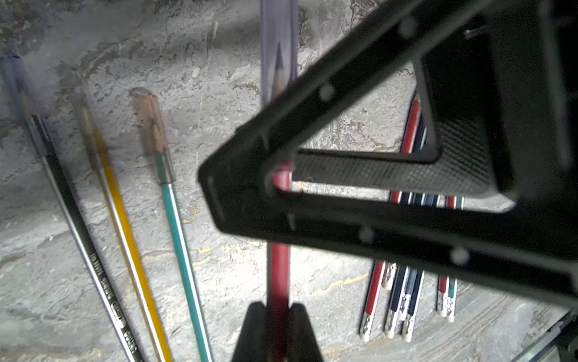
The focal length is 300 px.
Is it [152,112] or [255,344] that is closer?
[255,344]

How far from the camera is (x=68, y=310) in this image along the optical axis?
0.166 m

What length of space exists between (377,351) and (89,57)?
269 millimetres

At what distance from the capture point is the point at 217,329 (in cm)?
19.6

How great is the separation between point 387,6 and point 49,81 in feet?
0.561

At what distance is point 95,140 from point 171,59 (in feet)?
0.194

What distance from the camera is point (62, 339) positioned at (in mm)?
167

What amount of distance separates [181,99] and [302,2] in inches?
3.82

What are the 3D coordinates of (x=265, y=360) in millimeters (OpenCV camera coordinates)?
(-6, 41, 77)

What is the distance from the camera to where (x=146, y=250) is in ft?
0.574

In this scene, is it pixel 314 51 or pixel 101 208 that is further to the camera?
pixel 314 51

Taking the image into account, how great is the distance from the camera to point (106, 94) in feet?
0.512

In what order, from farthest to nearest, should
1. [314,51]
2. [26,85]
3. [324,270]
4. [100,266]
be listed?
[324,270], [314,51], [100,266], [26,85]

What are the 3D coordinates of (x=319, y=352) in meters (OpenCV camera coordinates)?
(0.007, 0.039, 0.077)

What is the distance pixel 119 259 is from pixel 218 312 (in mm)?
67

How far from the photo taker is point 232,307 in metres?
0.197

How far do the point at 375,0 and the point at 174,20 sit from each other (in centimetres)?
13.7

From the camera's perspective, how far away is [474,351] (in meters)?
0.282

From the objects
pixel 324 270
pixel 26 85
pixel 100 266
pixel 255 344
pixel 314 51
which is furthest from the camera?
pixel 324 270

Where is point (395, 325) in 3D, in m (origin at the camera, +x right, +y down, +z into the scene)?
(0.081, 0.102, 0.241)

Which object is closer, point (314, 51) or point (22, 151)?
point (22, 151)

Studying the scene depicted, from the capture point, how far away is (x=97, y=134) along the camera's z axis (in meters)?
0.157

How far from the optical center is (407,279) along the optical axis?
0.778 ft
